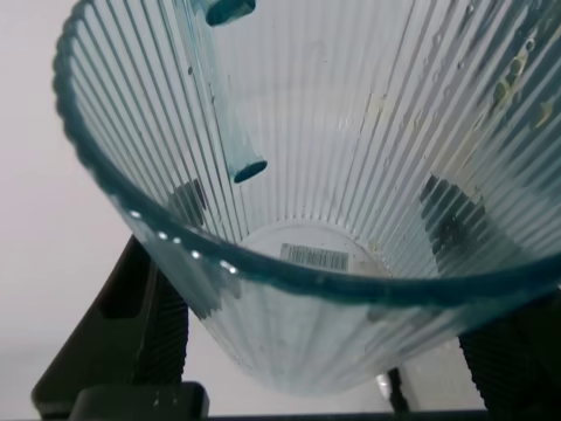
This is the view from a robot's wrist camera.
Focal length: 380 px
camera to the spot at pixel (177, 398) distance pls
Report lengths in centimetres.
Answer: 6.1 centimeters
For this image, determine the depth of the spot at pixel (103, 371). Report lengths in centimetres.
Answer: 6.7 centimeters
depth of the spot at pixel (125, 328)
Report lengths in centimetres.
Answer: 7.4 centimeters
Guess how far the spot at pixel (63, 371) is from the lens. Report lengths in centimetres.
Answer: 6.7 centimeters
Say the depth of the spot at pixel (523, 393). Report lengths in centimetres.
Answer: 7.2 centimeters
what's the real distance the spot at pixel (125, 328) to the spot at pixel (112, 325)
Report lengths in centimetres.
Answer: 0.3 centimeters
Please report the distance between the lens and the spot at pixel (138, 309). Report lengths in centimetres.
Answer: 8.0 centimeters
